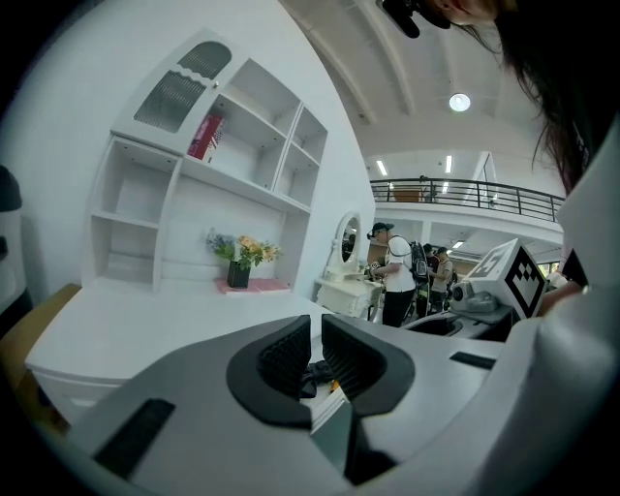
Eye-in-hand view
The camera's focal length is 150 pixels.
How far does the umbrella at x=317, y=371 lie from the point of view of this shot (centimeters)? 35.7 cm
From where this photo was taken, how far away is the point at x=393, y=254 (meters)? 1.239 m
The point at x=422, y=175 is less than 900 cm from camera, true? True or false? True
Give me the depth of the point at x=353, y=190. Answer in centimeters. 175.4 cm
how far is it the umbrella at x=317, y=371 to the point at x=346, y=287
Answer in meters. 1.046 m
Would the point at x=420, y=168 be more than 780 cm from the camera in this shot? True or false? False
